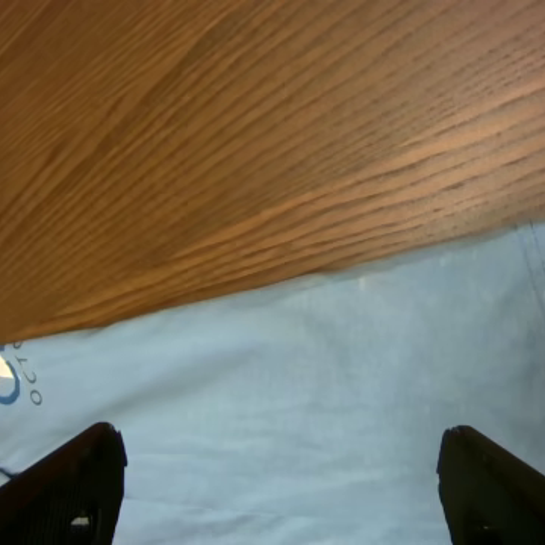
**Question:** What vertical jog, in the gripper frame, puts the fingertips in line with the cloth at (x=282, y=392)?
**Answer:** down by 13 cm

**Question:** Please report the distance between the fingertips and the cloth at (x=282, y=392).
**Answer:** around 22 cm

